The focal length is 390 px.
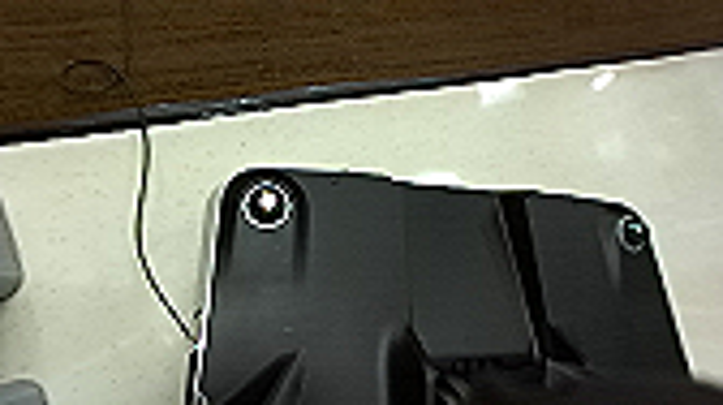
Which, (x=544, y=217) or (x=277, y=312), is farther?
(x=544, y=217)

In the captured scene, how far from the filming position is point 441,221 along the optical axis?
55.3 cm

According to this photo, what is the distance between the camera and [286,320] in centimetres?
42.9

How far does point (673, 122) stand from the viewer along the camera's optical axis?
1150 mm

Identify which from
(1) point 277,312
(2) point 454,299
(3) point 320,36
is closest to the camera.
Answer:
(1) point 277,312

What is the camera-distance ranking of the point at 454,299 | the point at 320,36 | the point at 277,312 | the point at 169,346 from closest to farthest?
the point at 277,312 → the point at 454,299 → the point at 169,346 → the point at 320,36

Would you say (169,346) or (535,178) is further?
(535,178)

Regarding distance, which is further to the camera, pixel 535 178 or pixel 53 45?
pixel 535 178

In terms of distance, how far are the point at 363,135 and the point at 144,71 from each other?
43.2 centimetres

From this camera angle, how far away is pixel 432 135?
0.88m

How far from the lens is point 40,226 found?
62.6cm

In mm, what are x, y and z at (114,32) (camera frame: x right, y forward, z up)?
(-459, 724, 317)

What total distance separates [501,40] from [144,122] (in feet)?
2.81

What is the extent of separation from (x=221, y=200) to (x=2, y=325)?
17.82 inches

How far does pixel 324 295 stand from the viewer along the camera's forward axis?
1.468ft

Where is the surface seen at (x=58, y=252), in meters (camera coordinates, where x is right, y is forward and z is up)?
(-0.487, 0.626, -0.079)

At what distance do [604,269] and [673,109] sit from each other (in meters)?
0.90

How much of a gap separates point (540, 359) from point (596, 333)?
3.90 inches

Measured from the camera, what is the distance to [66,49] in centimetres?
69.8

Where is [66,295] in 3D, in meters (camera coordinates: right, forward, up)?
(-0.467, 0.617, -0.147)

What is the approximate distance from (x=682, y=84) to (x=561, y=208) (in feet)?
3.29

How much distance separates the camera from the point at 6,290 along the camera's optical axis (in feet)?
1.87

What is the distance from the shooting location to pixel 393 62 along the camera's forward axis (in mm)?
889
